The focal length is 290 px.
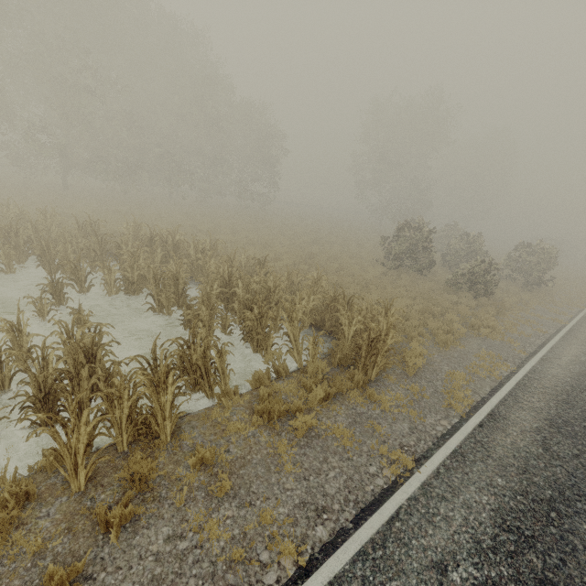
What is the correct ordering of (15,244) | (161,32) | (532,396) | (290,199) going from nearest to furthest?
(532,396) < (15,244) < (161,32) < (290,199)

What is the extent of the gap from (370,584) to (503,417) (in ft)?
17.9

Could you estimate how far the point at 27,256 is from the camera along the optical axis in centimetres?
1180

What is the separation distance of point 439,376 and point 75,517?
8697mm

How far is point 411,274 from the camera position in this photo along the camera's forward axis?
62.4ft

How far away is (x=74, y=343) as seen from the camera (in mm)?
5793

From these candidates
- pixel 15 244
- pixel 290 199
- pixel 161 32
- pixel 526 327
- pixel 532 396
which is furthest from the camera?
pixel 290 199

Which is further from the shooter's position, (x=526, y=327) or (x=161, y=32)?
(x=161, y=32)

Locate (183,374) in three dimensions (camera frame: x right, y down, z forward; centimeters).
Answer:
(-270, 202, 722)

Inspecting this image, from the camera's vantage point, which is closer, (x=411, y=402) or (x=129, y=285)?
(x=411, y=402)

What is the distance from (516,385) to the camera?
8648 mm

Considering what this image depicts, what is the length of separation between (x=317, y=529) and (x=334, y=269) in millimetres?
13572

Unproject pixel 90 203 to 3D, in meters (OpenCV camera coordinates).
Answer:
(-15.44, -6.80, 22.31)

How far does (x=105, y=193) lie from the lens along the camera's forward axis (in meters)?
28.0

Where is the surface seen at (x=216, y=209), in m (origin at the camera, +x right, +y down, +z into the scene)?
(-8.23, -9.02, 31.55)

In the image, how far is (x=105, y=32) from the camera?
22.8 meters

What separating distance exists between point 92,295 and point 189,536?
9.67 metres

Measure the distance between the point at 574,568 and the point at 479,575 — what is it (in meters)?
1.54

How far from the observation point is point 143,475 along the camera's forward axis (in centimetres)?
457

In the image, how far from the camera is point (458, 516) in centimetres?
460

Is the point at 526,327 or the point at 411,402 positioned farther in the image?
the point at 526,327

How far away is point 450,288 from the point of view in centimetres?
1703
